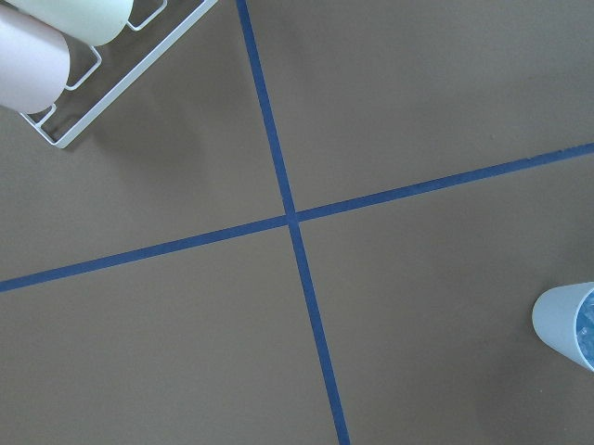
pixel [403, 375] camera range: 16 inches
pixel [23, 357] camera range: 16 inches
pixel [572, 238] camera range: 16 inches
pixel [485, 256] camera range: 16 inches
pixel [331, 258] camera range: 16 inches
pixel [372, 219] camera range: 16 inches
